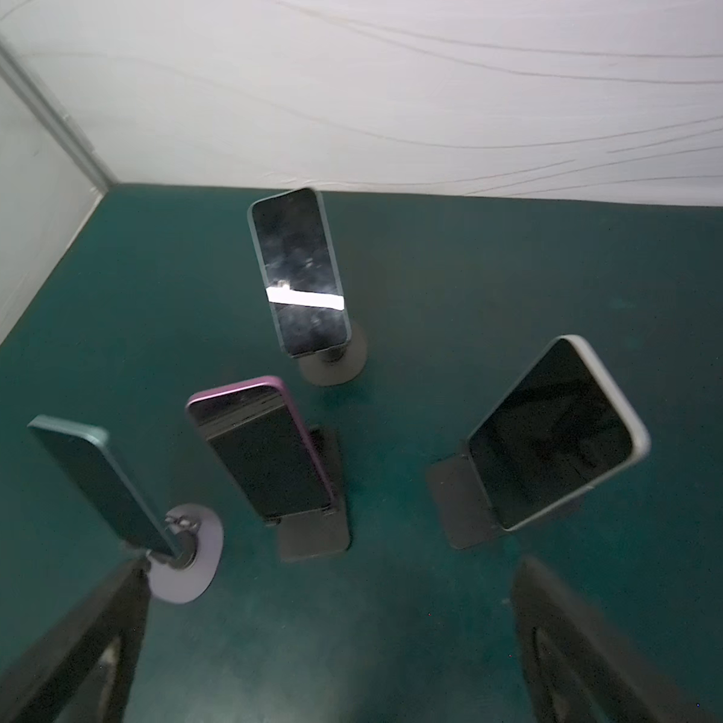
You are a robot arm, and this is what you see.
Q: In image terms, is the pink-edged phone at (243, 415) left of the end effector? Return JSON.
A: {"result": true}
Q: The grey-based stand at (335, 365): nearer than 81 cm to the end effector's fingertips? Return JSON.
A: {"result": true}
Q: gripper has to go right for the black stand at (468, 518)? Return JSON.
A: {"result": true}
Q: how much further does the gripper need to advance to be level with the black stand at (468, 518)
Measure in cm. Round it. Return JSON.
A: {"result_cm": 19}
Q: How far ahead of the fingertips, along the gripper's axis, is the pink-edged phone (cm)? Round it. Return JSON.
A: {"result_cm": 17}
